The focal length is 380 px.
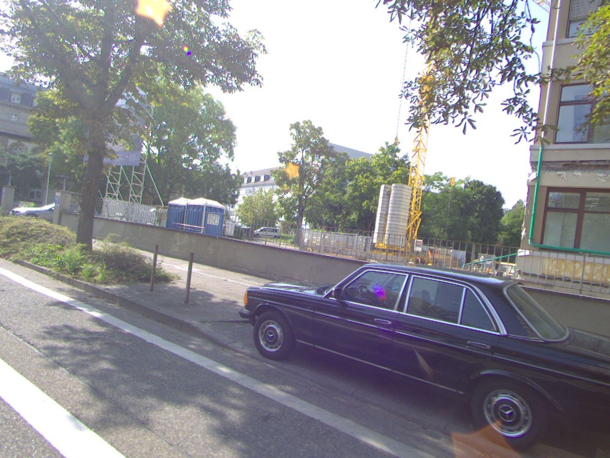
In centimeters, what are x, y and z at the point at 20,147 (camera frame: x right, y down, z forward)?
(-3193, -883, 4392)

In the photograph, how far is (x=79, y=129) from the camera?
28845mm

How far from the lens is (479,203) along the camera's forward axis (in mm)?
64397

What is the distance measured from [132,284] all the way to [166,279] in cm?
87

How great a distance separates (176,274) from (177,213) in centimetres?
654

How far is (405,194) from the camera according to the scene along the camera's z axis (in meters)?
31.7

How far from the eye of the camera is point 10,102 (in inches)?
2549

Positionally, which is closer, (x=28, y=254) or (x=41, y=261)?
(x=41, y=261)

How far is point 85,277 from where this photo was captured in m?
7.92

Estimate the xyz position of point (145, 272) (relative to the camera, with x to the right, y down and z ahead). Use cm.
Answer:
(-360, 96, 868)

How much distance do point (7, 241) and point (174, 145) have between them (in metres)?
21.5

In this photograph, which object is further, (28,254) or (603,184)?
(603,184)

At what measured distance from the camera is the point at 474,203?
65.0 meters

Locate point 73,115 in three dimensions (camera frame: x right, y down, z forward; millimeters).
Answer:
(-5735, -2690, 9654)

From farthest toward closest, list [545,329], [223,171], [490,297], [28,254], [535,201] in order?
[223,171], [535,201], [28,254], [545,329], [490,297]

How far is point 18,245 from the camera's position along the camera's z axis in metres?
10.6

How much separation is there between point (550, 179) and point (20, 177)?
43630 mm

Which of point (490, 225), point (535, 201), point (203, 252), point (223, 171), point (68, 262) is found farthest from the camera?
point (490, 225)

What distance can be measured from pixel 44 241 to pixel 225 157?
1059 inches

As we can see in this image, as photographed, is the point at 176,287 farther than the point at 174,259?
No

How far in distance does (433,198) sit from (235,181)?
1409 inches

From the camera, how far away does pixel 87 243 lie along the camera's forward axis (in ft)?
32.2

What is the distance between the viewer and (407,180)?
37.8 metres
